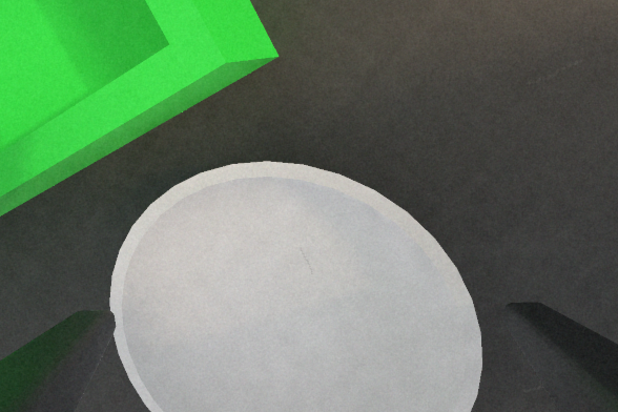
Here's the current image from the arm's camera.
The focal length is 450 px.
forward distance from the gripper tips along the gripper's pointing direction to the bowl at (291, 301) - 2.9 cm
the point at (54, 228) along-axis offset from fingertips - 4.9 cm
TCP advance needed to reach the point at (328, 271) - 2.7 cm
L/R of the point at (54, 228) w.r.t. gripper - left
